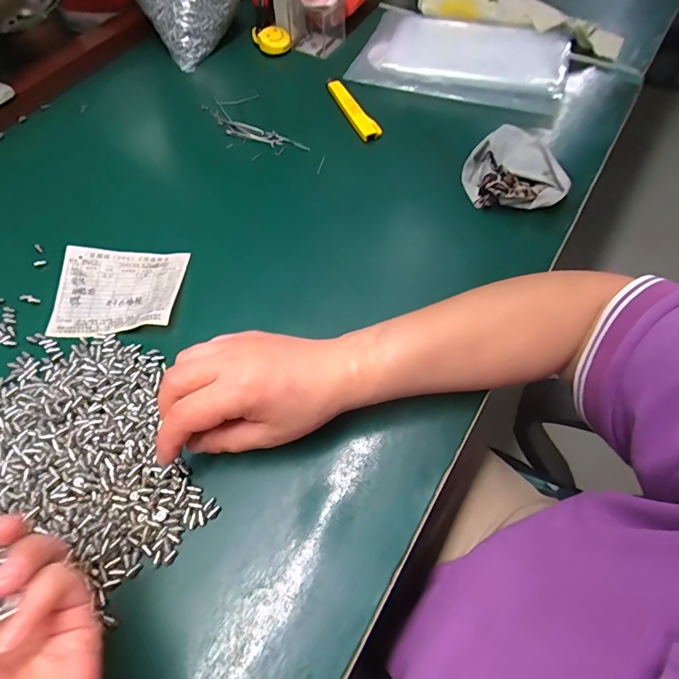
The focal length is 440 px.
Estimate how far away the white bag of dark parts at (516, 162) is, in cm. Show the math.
Edges: (461, 180), (570, 181)
True size across the view ≈ 11.3 cm
Size in pixels = √((570 - 461)² + (181 - 180)²) = 109 px
Depth = focal length · true size / size in pixels = 440 · 11.3 / 109 = 45.6 cm
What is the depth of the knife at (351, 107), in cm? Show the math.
Edges: (328, 80), (376, 138)
True size across the view ≈ 9.0 cm
Size in pixels = √((376 - 328)² + (138 - 80)²) = 75 px
Depth = focal length · true size / size in pixels = 440 · 9.0 / 75 = 52.8 cm
